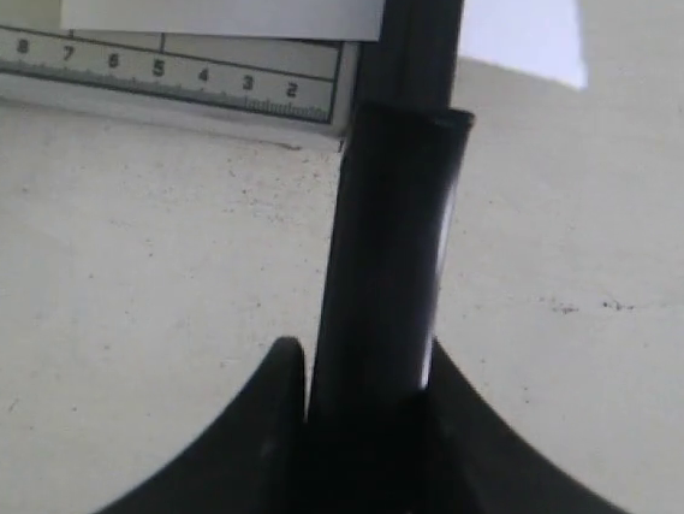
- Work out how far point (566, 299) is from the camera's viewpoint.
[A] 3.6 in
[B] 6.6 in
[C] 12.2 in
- [B] 6.6 in
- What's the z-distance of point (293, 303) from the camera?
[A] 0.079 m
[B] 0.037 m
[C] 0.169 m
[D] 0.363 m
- [C] 0.169 m
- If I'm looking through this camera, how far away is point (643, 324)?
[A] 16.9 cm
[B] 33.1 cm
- [A] 16.9 cm
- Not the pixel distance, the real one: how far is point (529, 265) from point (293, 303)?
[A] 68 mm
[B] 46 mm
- [A] 68 mm
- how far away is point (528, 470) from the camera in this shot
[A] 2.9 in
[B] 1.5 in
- [A] 2.9 in
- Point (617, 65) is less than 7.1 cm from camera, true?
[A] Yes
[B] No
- [B] No
